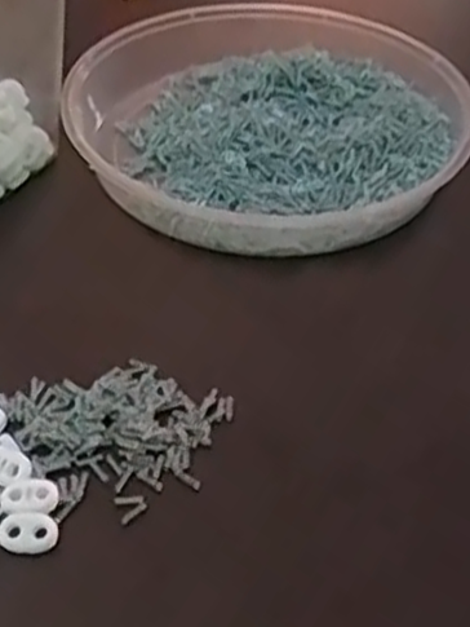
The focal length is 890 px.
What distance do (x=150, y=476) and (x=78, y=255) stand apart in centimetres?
15.0

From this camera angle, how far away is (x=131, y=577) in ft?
1.10

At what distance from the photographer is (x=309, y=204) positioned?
1.628 feet

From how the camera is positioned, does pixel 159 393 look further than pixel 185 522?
Yes

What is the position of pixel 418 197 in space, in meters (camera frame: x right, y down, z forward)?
(0.096, -0.061, 0.473)

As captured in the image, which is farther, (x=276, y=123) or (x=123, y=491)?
(x=276, y=123)

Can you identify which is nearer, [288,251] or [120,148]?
[288,251]

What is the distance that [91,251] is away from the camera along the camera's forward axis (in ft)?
1.55

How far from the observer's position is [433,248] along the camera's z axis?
1.538 ft

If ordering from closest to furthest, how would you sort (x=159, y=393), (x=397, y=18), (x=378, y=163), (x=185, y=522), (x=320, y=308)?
(x=185, y=522) → (x=159, y=393) → (x=320, y=308) → (x=378, y=163) → (x=397, y=18)

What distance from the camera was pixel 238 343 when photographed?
0.43 meters

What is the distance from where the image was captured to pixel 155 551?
1.126ft

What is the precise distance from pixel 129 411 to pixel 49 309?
81 mm

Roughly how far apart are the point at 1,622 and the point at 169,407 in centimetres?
11.5

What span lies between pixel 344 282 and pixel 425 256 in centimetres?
4.7

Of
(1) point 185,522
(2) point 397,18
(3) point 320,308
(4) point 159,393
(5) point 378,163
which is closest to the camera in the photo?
(1) point 185,522

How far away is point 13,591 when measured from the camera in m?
0.33

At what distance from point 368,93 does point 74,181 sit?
7.64 inches

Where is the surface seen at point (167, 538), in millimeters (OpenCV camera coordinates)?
(-27, 88, 348)

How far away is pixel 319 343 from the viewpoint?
42.8cm

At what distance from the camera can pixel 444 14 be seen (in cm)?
78.4

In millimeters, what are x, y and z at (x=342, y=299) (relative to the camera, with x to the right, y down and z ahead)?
(54, -7, 449)

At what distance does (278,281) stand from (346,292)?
0.04m
